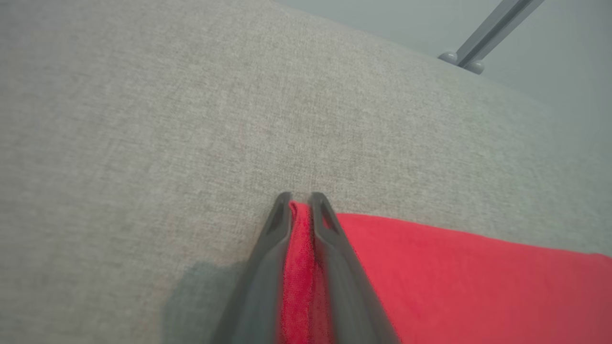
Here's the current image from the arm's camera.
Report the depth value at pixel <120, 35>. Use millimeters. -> 120 millimetres.
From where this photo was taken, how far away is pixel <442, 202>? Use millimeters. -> 118 millimetres.
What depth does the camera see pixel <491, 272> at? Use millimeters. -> 98 millimetres.
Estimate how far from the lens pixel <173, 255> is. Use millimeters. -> 77 millimetres.
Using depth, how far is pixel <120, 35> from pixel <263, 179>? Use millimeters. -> 112 millimetres.
